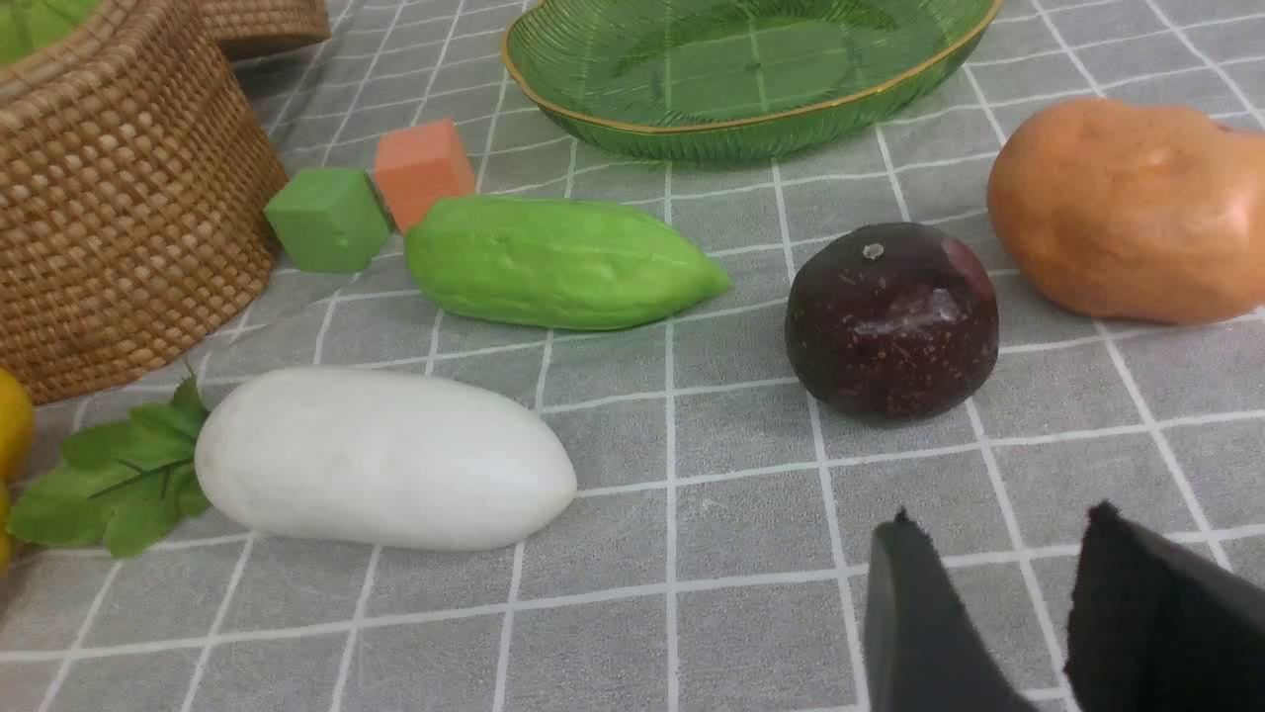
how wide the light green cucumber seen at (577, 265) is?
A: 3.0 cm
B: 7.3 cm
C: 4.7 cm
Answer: C
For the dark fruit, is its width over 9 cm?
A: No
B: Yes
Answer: A
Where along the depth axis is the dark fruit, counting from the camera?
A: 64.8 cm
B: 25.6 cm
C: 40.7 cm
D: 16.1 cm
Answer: B
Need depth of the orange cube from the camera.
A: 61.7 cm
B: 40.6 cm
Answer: B
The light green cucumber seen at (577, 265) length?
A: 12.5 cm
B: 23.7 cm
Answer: A
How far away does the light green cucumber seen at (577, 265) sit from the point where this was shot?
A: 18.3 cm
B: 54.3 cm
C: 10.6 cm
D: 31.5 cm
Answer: D
